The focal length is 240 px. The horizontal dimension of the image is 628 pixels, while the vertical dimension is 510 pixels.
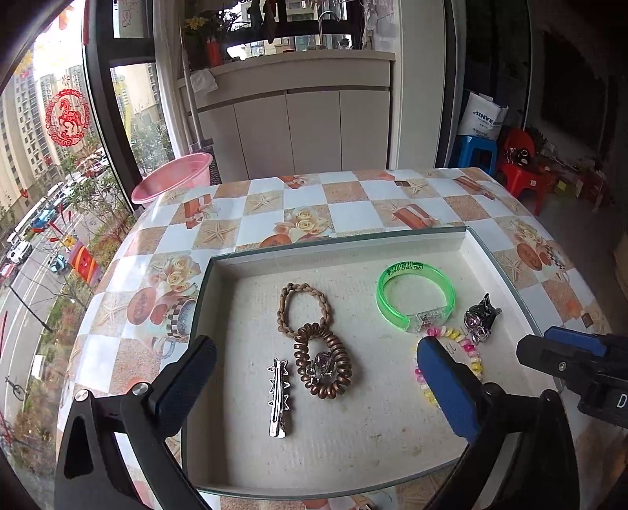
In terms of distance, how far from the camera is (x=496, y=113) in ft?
2.98

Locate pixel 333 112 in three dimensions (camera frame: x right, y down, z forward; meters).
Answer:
(0.092, -0.859, 1.129)

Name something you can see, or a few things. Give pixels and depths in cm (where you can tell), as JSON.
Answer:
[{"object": "pink basin", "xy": [173, 177], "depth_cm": 94.8}, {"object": "green bangle", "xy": [416, 296]}, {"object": "pink-and-yellow bracelet", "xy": [473, 355]}, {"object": "shallow tray", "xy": [338, 237]}, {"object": "silver hair clip", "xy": [278, 398], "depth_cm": 15.7}, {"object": "copper spiral hair tie", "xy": [324, 361]}]

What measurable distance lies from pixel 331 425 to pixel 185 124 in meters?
1.50

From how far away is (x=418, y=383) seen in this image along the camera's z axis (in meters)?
0.16

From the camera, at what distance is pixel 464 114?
3.441 ft

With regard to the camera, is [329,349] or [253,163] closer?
[329,349]

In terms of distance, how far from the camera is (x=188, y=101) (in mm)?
951

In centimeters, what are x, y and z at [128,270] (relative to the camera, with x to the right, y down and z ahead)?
(-25.9, 0.3, 26.0)

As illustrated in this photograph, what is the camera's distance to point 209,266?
8.73 inches

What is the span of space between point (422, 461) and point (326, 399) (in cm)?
8.9

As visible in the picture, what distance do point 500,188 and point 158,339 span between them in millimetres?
614

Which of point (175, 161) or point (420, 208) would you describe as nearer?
point (420, 208)

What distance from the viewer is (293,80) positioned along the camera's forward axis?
0.97m

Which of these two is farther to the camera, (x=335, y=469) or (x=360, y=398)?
(x=360, y=398)

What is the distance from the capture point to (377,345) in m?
0.19

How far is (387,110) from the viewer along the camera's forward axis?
112.3cm

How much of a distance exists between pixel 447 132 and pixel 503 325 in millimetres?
1365
